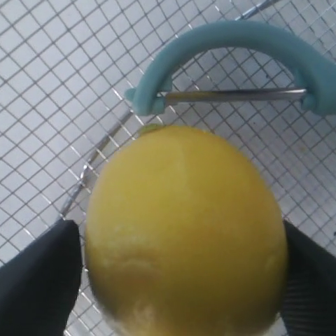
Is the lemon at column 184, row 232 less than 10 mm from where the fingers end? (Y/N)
N
